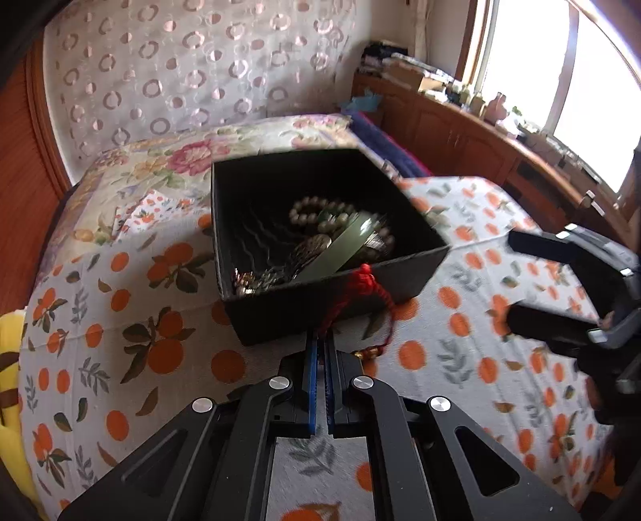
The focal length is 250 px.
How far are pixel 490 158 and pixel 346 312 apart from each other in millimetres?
1352

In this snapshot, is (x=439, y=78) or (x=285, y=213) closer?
(x=285, y=213)

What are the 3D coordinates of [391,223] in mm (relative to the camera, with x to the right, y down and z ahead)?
(53, -37, 176)

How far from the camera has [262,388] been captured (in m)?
0.075

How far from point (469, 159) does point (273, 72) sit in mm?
1492

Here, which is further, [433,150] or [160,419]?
[433,150]

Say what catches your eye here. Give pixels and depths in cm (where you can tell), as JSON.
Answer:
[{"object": "bead bracelet", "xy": [317, 213]}, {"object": "red cord bracelet", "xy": [363, 281]}, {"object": "wooden cabinet", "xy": [461, 136], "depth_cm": 107.0}, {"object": "yellow plush", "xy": [5, 355]}, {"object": "black open box", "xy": [281, 317], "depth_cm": 12.0}, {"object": "pale green bangle", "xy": [345, 249]}]

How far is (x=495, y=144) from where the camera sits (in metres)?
0.895

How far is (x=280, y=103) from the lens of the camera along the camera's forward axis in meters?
1.599

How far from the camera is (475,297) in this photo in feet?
0.588

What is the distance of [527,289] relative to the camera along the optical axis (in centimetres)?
19.2

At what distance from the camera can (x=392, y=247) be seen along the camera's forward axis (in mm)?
157

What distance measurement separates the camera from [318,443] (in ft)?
0.363

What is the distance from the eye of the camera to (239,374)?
0.426ft

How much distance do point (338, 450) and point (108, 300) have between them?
19.8cm

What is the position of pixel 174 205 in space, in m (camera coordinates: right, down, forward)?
(-0.425, -0.197, 0.611)

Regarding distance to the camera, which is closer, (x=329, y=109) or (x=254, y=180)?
(x=254, y=180)

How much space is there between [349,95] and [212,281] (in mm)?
2219
